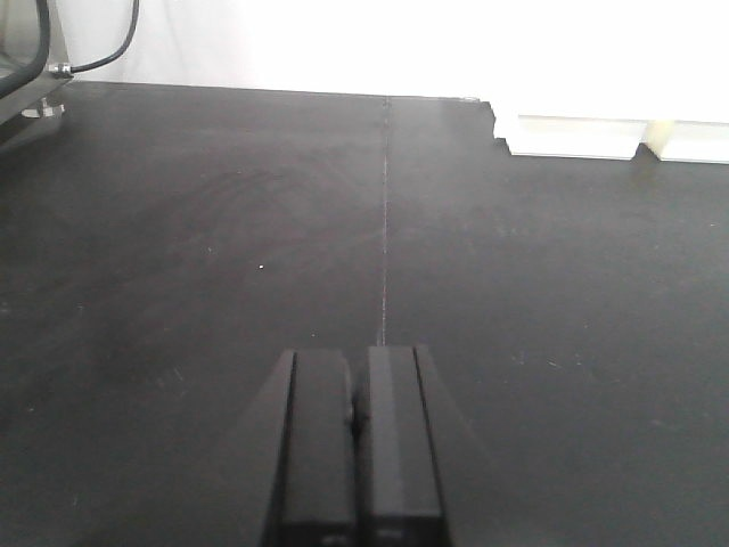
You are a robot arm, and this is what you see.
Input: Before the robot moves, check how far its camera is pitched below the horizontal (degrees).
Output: Roughly 35°.
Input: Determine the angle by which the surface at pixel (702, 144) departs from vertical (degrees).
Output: Roughly 9°.
